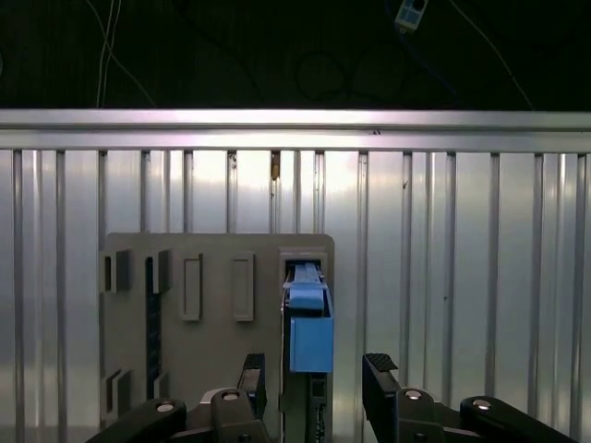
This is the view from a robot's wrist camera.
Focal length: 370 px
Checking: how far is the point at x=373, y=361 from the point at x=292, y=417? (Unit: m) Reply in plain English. The estimated distance from the point at x=292, y=417 to the point at x=373, y=361 is 0.062 m.
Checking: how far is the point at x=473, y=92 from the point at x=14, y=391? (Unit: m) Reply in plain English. The estimated distance from the point at x=14, y=391 to the point at x=473, y=92 is 1.291 m.
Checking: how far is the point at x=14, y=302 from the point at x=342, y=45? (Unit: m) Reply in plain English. The estimated distance from the point at x=342, y=45 to the point at x=14, y=302 is 1.107 m.
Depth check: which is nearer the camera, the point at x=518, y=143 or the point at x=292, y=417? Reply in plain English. Of the two, the point at x=518, y=143 and the point at x=292, y=417, the one nearest the camera is the point at x=292, y=417.
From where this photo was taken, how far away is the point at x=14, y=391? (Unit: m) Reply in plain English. Measured from the camera, the point at x=14, y=391 is 0.341 m away.
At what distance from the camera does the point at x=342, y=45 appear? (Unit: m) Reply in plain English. Along the camera's viewing axis, the point at x=342, y=45 is 1.145 m out.
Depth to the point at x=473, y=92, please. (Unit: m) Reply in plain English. Along the camera's viewing axis, the point at x=473, y=92 is 1.146 m out.
